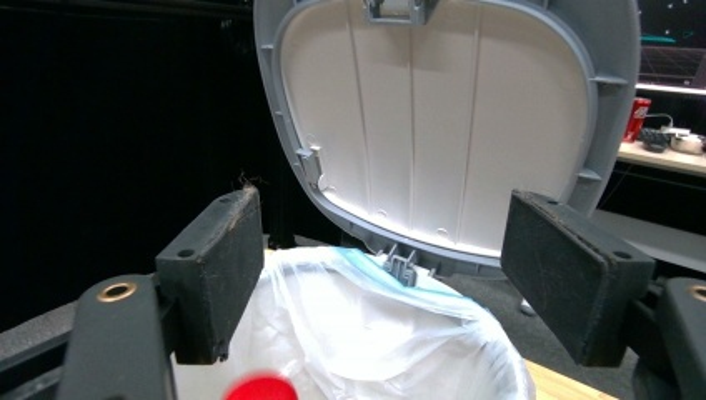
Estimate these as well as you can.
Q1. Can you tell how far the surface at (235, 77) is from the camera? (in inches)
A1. Approximately 41.7in

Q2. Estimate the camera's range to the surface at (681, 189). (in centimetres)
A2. Approximately 159.2cm

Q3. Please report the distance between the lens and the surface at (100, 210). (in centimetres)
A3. Approximately 89.5cm

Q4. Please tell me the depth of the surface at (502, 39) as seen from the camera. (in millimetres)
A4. Approximately 152mm

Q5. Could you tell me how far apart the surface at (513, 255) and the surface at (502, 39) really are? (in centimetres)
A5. Approximately 10.1cm

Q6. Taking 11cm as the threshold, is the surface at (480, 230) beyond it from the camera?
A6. Yep

